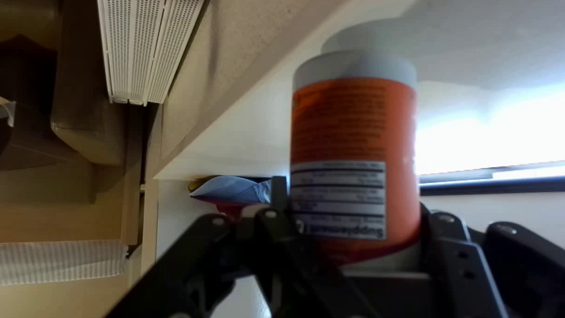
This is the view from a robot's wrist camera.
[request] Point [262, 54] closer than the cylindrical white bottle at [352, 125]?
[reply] nope
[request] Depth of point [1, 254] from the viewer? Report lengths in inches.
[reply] I'd estimate 49.7 in.
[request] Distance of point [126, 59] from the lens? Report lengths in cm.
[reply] 56.5 cm, roughly.
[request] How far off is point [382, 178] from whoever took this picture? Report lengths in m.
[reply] Estimated at 0.121 m.
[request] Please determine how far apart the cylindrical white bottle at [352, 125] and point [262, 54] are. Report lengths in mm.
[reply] Close to 90 mm.
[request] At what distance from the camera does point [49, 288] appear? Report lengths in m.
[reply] Approximately 1.474 m.
